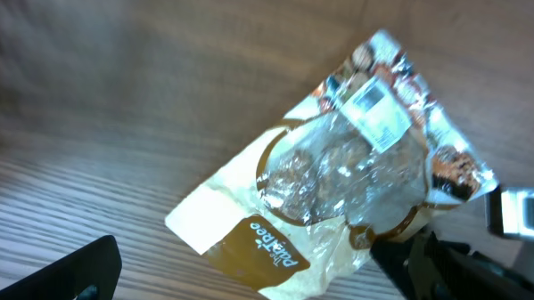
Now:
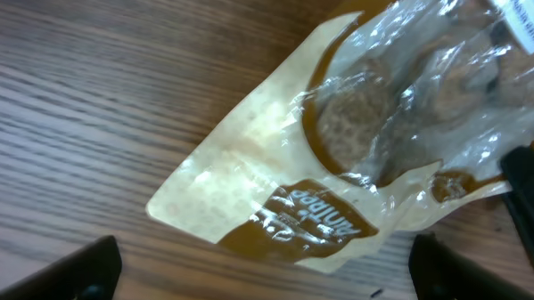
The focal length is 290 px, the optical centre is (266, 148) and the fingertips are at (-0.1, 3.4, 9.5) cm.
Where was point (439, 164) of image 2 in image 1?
[344, 217]
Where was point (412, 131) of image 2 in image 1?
[326, 194]
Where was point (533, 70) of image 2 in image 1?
[386, 163]
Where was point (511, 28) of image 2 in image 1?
[368, 139]
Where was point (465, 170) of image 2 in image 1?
[367, 226]
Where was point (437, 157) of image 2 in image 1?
[342, 212]
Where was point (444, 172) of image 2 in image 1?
[354, 226]
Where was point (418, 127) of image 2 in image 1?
[329, 193]
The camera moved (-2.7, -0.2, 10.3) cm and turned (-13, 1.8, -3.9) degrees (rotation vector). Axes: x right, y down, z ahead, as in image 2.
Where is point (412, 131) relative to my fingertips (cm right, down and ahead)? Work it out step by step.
Same point in image 1: (326, 194)
Lens distortion: small
With the camera's turn undone = (326, 194) rotated by (13, -1.8, 3.9) degrees = (315, 131)
Disparity in x = 315 - 412 = -97 px
Pixels from centre = 315 - 266 = 49 px
Depth = (focal length * move right - pixels from centre * move ahead) / disparity = (290 * (-2.7) - 49 * 10.3) / (-97) = (-783 - 504.7) / (-97) = -1287.7 / (-97) = 13.3 cm
Right of the camera = (x - centre x) * depth / focal length = (412 - 266) * 13.3 / 290 = 6.7 cm
Down from the camera = (y - centre y) * depth / focal length = (131 - 148) * 13.3 / 290 = -0.8 cm
From the fingertips = (right, down, depth) - fingertips = (6.7, -0.8, 13.3) - (-0.1, 3.4, 9.5) = (6.8, -4.2, 3.8) cm
Is that point where the fingertips would close? no
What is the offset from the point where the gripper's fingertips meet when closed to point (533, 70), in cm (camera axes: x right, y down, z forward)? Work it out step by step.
Same point in image 1: (386, 163)
Lens distortion: small
With the camera's turn undone = (386, 163) rotated by (13, -1.8, 3.9) degrees = (378, 105)
Disparity in x = 378 - 533 = -155 px
Pixels from centre = 378 - 266 = 112 px
Depth = (focal length * move right - pixels from centre * move ahead) / disparity = (290 * (-2.7) - 112 * 10.3) / (-155) = (-783 - 1153.6) / (-155) = -1936.6 / (-155) = 12.5 cm
Right of the camera ≈ 11.7 cm
Down from the camera ≈ -3.4 cm
From the fingertips = (right, down, depth) - fingertips = (11.7, -3.4, 12.5) - (-0.1, 3.4, 9.5) = (11.8, -6.8, 3.0) cm
Is that point where the fingertips would close? no
